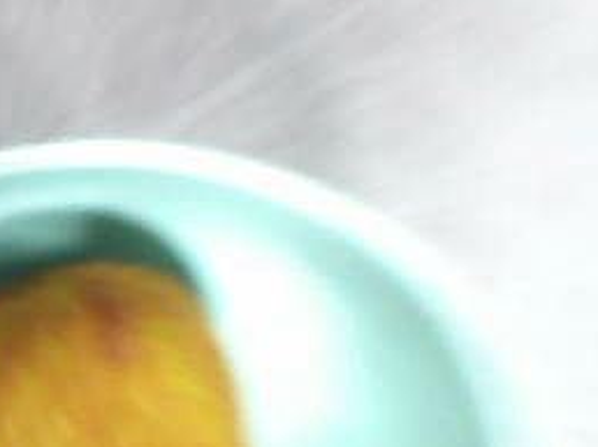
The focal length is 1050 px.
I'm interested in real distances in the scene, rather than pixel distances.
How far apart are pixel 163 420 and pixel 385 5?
8.2 centimetres

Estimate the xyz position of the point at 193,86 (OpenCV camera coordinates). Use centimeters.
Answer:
(-1.8, -2.3, 17.9)

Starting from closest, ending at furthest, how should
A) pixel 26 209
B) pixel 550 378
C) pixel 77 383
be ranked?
pixel 77 383 → pixel 26 209 → pixel 550 378

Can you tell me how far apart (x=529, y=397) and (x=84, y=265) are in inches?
3.55

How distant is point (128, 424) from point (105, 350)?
0.037 feet

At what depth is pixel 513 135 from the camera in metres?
0.195

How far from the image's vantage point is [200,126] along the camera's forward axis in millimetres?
181

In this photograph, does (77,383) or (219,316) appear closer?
(77,383)

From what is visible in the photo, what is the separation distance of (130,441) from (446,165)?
8.1 cm

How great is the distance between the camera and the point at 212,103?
18.0cm

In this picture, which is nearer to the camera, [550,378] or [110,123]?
[110,123]

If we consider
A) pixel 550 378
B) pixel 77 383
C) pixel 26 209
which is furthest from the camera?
pixel 550 378

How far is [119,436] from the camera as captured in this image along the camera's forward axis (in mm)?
142

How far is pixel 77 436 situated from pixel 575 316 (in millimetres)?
104

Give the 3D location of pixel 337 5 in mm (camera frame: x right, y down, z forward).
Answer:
(6, -37, 183)

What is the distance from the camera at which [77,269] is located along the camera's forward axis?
16.4 cm

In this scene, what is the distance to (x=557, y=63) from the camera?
0.640 feet

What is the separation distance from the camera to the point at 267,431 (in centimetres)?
19.3

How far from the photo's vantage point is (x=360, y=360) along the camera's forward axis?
196 mm

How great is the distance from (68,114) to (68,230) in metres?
0.020

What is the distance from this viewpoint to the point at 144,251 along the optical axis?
0.594 ft

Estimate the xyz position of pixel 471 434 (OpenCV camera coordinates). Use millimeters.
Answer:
(32, 40, 204)
